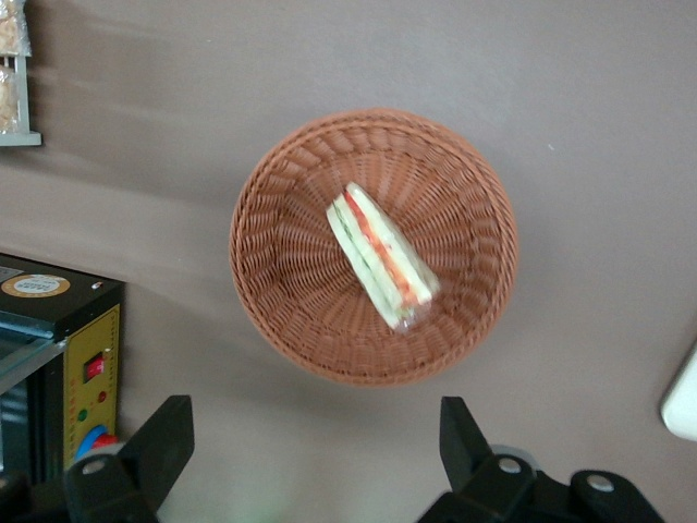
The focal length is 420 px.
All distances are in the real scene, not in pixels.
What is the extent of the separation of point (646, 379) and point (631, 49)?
0.369 meters

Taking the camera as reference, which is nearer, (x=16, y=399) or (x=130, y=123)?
(x=16, y=399)

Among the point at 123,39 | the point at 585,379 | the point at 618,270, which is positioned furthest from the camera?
the point at 585,379

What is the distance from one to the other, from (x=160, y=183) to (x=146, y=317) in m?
0.172

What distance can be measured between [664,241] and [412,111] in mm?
308

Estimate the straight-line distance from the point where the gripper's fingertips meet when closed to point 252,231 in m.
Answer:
0.308

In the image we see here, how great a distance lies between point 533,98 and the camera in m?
0.421

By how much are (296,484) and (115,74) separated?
0.558 metres

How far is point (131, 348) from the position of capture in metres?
0.543

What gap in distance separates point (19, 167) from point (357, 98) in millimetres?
395

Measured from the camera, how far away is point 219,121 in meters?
0.450

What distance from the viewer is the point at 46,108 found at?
459mm

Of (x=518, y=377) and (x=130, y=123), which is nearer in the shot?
(x=130, y=123)

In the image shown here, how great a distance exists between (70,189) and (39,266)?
10.0 cm

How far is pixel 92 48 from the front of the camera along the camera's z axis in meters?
0.437

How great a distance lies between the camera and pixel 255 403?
556 millimetres

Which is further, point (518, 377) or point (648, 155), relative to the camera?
point (518, 377)

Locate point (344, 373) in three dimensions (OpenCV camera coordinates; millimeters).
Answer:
(-8, 119, 474)

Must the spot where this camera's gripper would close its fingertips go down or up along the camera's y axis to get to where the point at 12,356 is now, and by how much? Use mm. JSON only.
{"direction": "down", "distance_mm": 27}

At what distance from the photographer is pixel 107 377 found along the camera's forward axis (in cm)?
51.5

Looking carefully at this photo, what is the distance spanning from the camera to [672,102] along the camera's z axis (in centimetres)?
41.4

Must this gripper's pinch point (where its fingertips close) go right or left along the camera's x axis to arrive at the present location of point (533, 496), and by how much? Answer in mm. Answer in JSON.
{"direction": "right", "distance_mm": 54}

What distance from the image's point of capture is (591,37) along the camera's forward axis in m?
0.401

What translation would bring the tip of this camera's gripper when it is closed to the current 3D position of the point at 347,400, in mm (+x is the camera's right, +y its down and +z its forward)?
(8, 119, 381)

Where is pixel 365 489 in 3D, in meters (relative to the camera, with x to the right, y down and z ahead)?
(0.019, 0.310, 0.586)

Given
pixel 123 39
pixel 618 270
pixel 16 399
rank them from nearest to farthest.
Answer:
pixel 16 399, pixel 123 39, pixel 618 270

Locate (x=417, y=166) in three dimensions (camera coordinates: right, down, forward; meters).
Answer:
(0.069, -0.105, 0.438)
